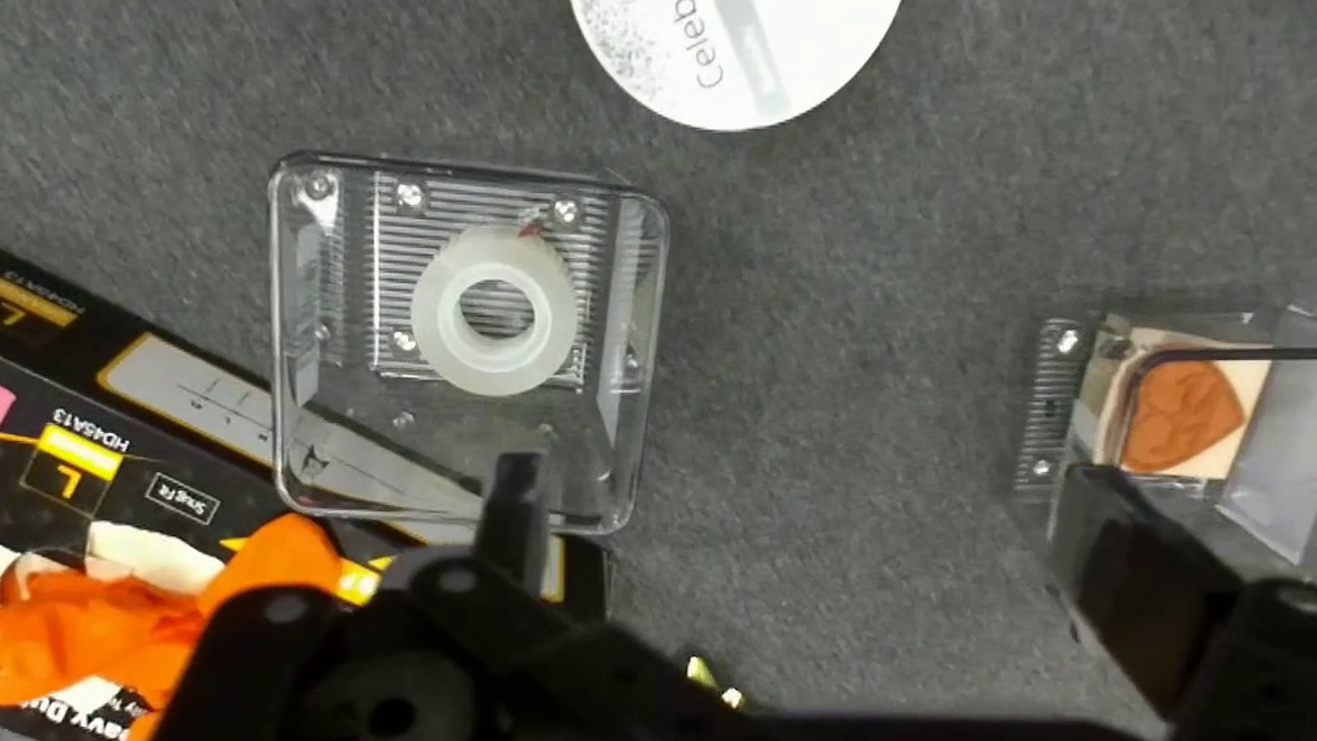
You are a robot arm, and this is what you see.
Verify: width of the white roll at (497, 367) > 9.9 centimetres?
no
